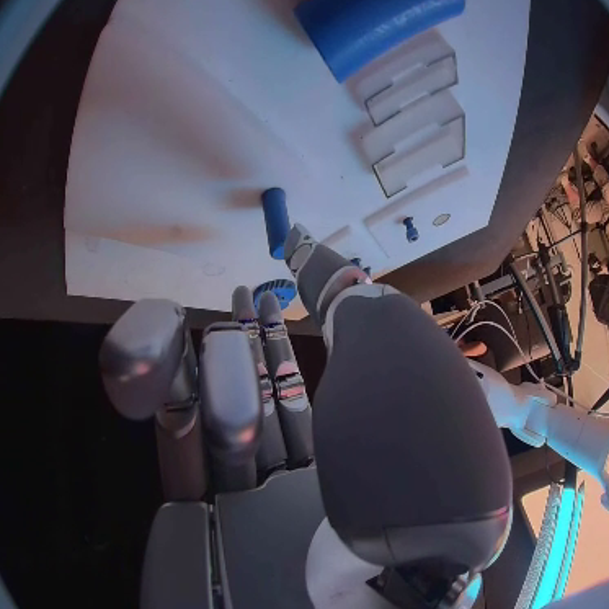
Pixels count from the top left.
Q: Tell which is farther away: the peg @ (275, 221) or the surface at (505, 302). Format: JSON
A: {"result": "surface at (505, 302)"}
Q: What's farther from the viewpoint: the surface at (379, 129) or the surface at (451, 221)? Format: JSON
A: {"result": "surface at (451, 221)"}
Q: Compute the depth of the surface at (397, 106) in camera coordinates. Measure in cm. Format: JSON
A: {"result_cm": 10.3}
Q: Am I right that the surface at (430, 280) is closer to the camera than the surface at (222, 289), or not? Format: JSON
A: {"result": false}
